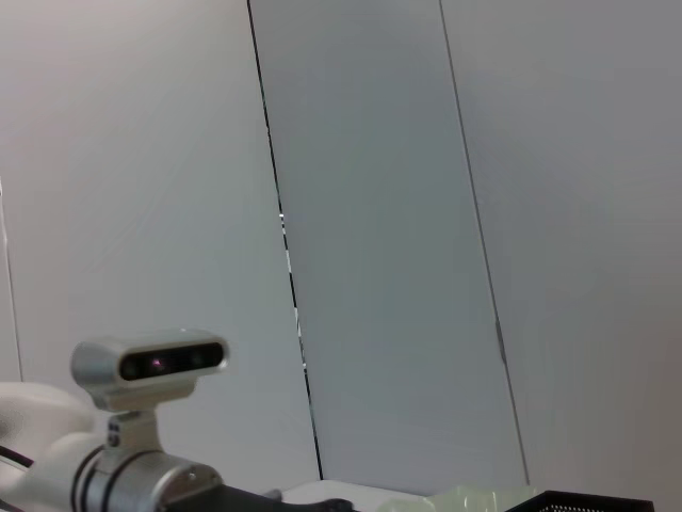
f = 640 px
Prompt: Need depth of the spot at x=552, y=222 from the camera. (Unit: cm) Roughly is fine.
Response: 67 cm from the camera.

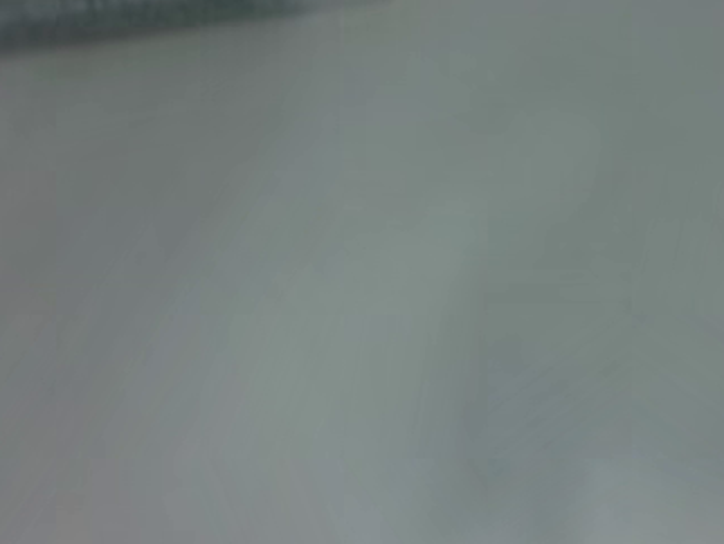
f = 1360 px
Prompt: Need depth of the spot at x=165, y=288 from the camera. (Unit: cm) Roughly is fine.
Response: 27 cm from the camera.

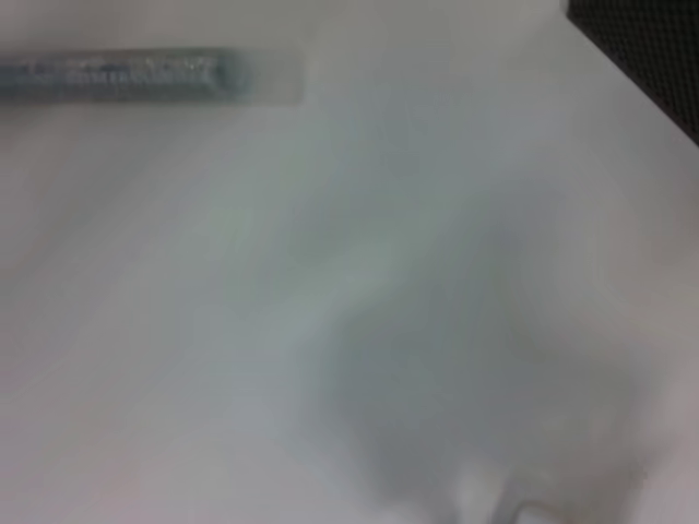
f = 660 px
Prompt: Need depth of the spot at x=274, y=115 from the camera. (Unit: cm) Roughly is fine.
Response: 20 cm from the camera.

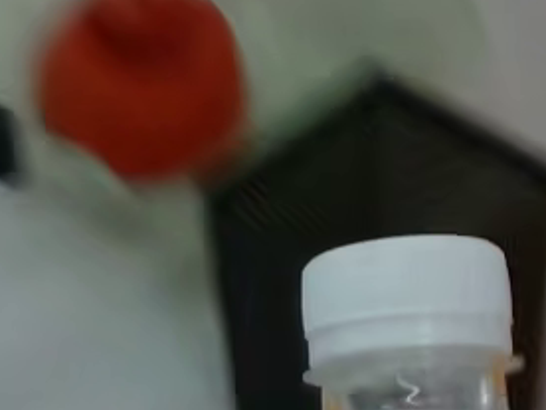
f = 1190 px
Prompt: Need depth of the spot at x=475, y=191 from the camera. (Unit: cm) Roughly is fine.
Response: 33 cm from the camera.

